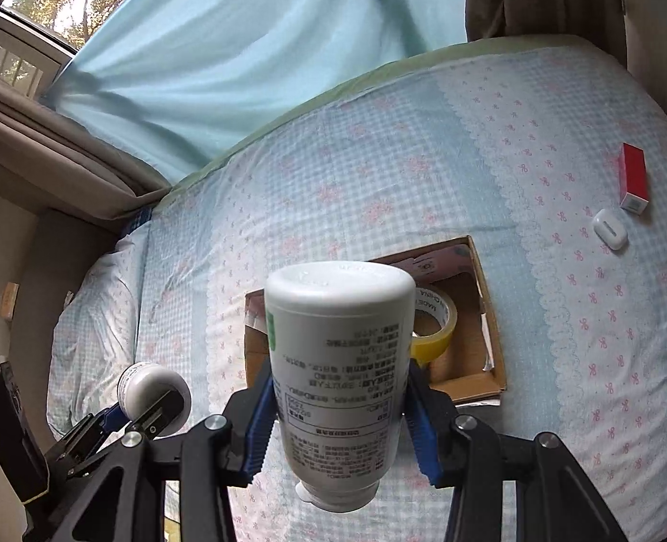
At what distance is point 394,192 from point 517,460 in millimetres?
449

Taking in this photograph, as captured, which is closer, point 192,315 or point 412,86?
point 412,86

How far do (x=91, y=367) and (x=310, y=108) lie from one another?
1066 millimetres

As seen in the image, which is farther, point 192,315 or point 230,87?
point 230,87

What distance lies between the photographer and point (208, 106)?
857 mm

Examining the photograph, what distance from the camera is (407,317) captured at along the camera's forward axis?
8.2cm

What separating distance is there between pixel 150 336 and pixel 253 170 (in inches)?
21.36

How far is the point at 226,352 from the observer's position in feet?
1.764

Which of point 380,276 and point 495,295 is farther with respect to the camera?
point 495,295

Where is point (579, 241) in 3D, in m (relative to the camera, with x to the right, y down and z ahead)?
(0.341, -0.049, 0.300)

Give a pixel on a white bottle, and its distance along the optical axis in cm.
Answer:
(340, 348), 7.5 cm

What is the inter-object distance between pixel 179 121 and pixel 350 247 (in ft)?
2.966

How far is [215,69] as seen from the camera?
72.1 centimetres

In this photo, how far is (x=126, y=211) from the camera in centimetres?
91.9

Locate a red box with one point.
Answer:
(634, 178)

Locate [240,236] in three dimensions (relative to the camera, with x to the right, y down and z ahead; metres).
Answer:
(-0.206, -0.077, 0.624)

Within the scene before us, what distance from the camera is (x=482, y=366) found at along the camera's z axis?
319 mm

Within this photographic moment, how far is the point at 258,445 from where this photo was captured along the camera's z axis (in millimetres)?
74

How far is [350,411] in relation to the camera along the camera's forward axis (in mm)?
79
